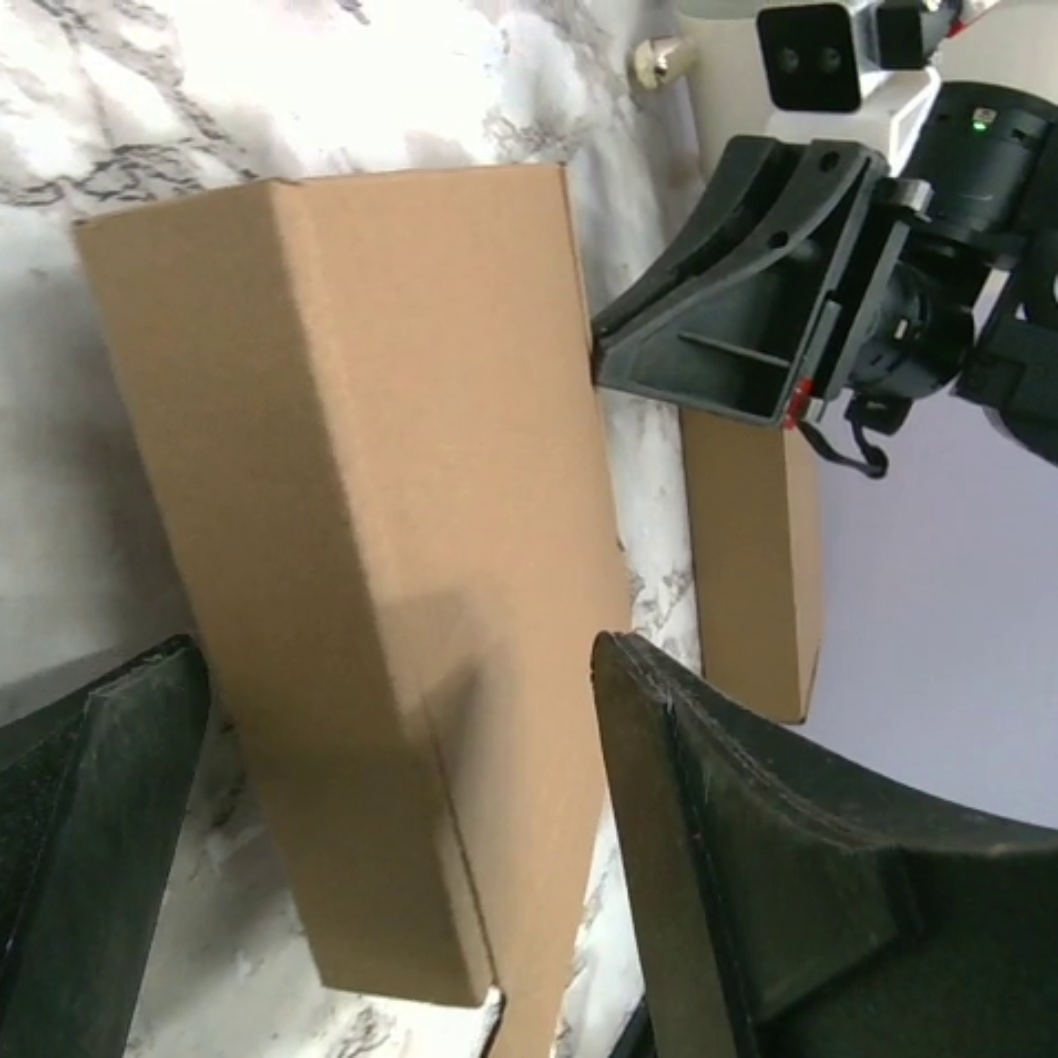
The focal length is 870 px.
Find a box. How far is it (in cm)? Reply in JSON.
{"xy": [351, 355], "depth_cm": 11.5}
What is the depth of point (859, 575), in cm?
71.9
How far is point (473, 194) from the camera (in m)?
0.182
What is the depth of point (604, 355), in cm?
28.8
